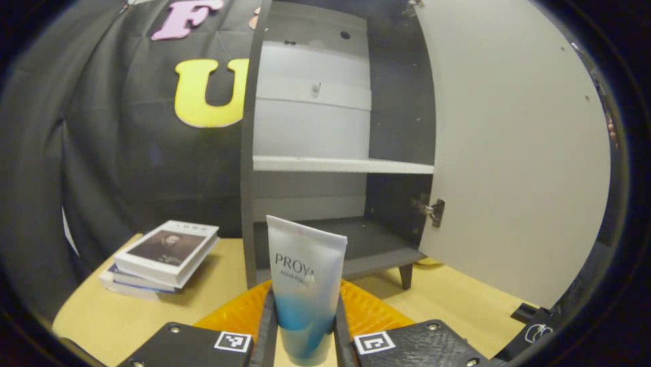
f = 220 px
1. What's the depth of the grey cabinet at pixel x=338, y=136 in this frame? (Unit: centimeters) Return JSON.
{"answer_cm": 63.4}
2. camera to the point at x=167, y=285 distance pls
(Unit: centimeters) Return JSON.
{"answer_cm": 29.2}
3. Figure out whether the point at x=437, y=197 or the point at x=347, y=234 is nearer the camera. Return JSON.
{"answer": "point at x=437, y=197"}
4. Farther one, the point at x=148, y=237 or the point at x=213, y=51? Return JSON.
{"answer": "point at x=213, y=51"}
5. Need depth of the point at x=158, y=45 from the camera. (Unit: centimeters) Return JSON.
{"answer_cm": 50.5}
6. Report the depth value at the point at x=351, y=88. (Unit: centimeters) Return JSON.
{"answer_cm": 62.5}
